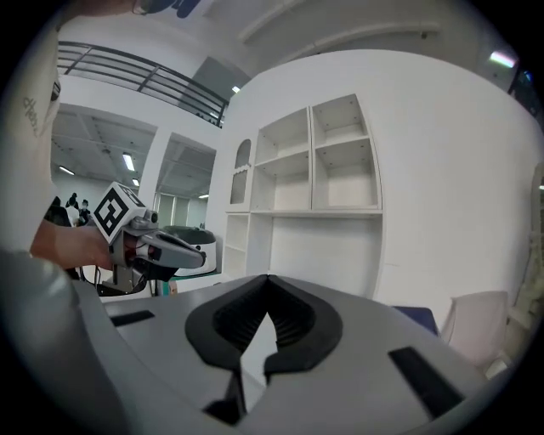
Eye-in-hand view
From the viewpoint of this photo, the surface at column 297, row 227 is 33.9 inches away.
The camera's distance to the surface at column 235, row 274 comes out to 37.6 inches.
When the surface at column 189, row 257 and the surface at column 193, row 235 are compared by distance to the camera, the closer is the surface at column 189, row 257.
